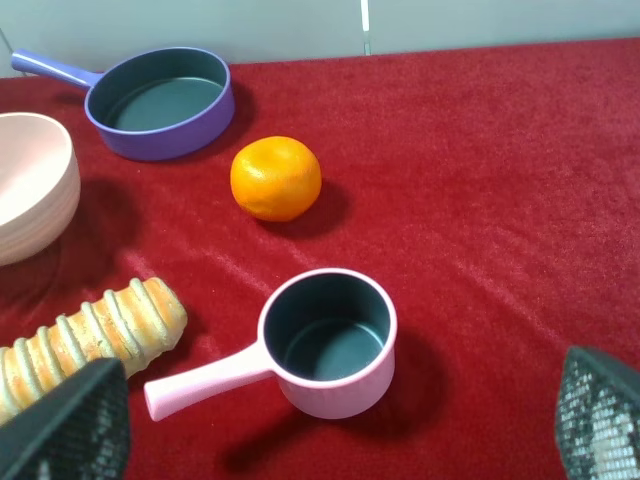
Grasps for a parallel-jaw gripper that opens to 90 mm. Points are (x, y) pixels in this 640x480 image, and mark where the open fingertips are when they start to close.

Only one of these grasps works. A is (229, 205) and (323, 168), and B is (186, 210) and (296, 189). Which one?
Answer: A

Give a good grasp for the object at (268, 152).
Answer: [[223, 197], [331, 174]]

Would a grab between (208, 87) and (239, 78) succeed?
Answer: Yes

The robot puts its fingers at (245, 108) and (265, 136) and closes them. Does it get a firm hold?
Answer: No

